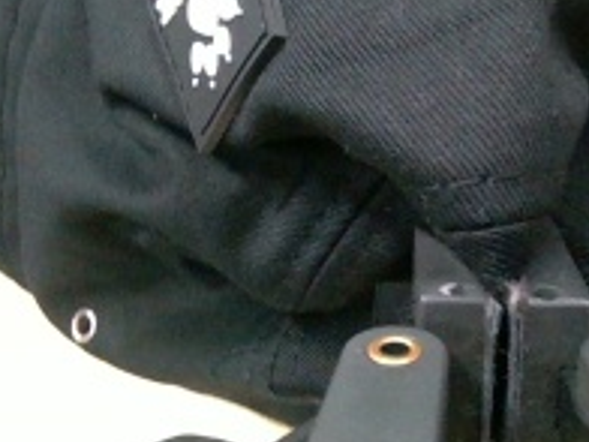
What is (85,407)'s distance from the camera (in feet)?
0.960

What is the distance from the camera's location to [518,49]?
75 millimetres

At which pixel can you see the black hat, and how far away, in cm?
[452,61], 7.7 cm

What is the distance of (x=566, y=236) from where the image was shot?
0.304ft

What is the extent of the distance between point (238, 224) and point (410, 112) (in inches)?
1.30

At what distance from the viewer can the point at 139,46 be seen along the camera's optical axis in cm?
10.9

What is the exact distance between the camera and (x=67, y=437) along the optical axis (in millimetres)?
284

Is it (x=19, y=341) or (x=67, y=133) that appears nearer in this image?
(x=67, y=133)

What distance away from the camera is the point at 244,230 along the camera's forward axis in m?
0.100

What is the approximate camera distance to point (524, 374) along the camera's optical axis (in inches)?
2.94

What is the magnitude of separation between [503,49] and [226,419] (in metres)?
0.221

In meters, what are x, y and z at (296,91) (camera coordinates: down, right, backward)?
(-0.017, 0.000, -0.084)

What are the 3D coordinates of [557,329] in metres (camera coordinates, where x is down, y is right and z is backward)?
(0.013, 0.030, -0.072)

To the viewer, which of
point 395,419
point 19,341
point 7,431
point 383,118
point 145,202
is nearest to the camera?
point 395,419

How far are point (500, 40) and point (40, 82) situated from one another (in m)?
0.105

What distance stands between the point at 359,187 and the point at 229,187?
0.063ft

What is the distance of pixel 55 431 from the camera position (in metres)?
0.288

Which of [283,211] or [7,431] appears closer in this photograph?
[283,211]
